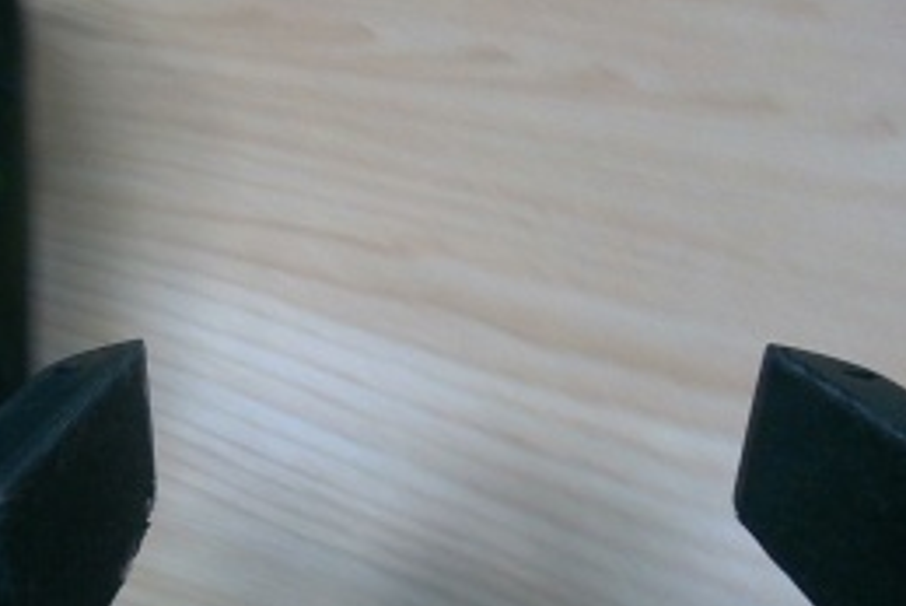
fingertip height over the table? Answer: Around 5.7 centimetres
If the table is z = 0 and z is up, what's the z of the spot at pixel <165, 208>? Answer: Around 0.0 centimetres
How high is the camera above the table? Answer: Around 15.3 centimetres
